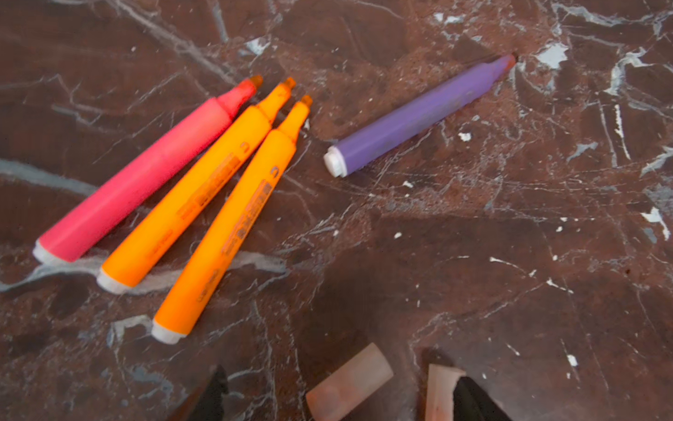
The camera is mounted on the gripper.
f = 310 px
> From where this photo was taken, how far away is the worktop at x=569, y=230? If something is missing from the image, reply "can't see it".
16.1 centimeters.
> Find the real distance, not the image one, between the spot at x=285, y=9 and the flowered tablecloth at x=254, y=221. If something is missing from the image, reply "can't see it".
can't see it
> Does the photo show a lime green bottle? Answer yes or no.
No.
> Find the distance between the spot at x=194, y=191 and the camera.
14.0 centimeters.
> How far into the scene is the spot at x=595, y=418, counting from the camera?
13.9 centimeters.
